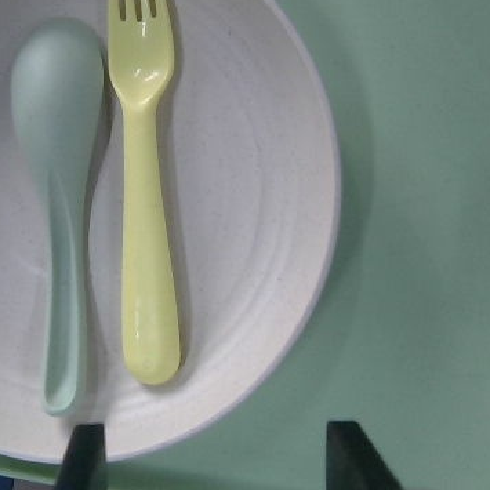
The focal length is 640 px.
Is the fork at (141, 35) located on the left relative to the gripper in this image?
Yes.
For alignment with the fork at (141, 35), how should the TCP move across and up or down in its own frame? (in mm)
Shift 22 mm left and 120 mm up.
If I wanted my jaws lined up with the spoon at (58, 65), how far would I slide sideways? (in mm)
53 mm left, approximately.
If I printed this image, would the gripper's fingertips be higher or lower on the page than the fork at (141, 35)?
In the image, the gripper's fingertips appear lower than the fork at (141, 35).
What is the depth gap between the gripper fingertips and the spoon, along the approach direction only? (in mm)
89 mm forward.
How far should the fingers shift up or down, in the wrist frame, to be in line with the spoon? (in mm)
Just 109 mm up.
